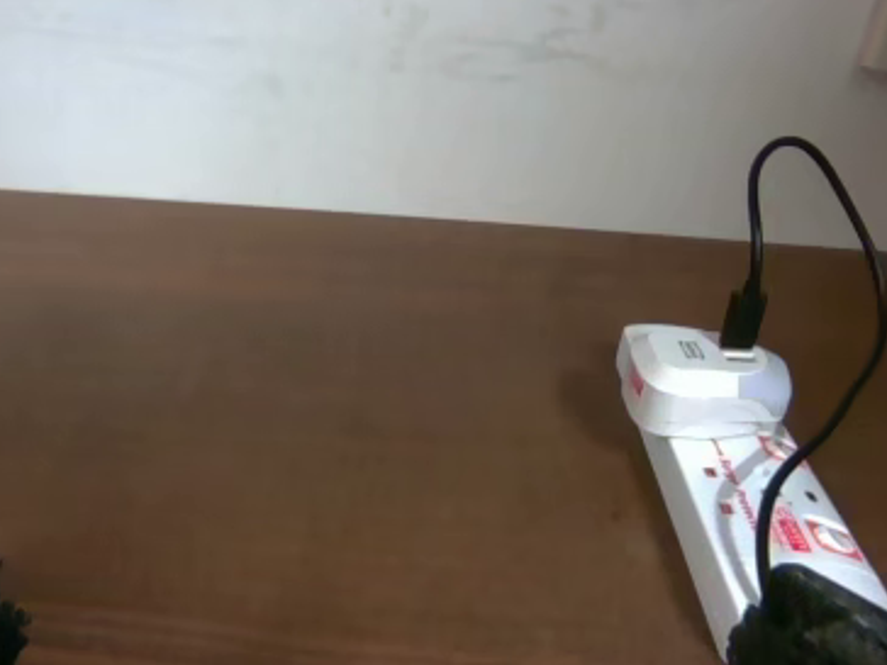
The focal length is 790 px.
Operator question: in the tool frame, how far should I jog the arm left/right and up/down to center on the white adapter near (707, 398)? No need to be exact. It's 14 centimetres right and 11 centimetres down.
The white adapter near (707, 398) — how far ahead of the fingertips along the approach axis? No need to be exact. 23 centimetres in the pointing direction.
